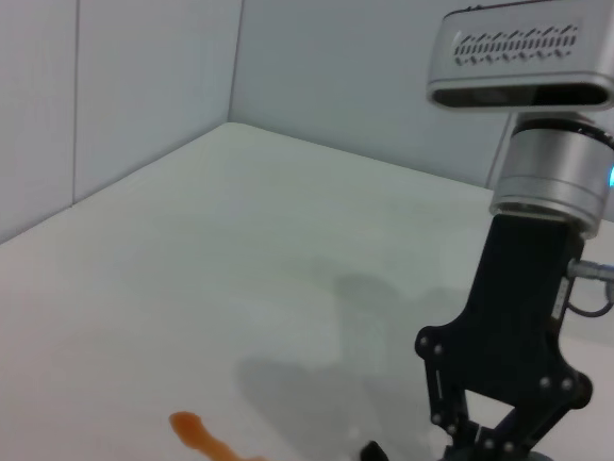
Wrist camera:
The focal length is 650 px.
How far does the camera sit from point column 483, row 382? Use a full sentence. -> The camera is separated from point column 483, row 382 by 33.3 cm.
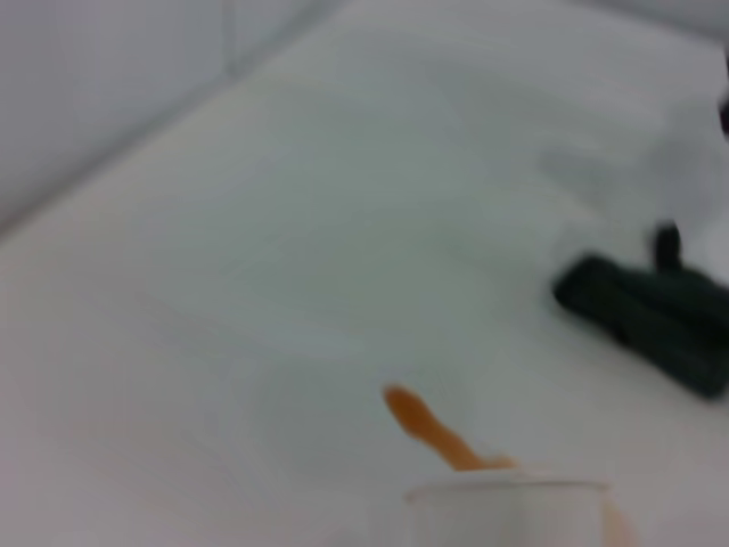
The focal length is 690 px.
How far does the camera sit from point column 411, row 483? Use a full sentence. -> The camera is separated from point column 411, row 483 by 31.8 cm.
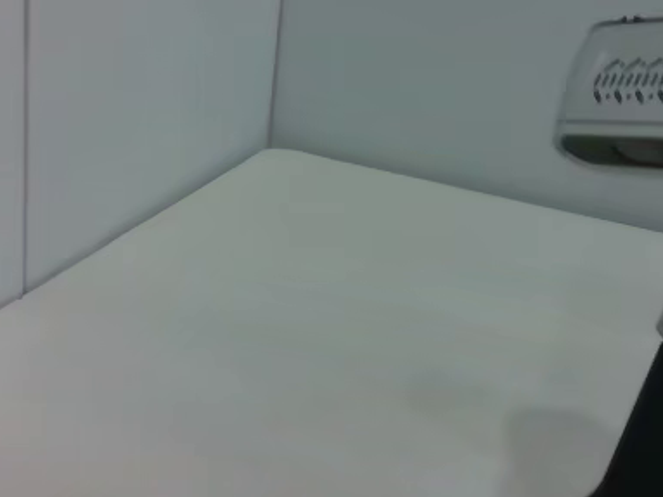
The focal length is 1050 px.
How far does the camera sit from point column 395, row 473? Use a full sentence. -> The camera is separated from point column 395, row 473 by 53.9 cm.
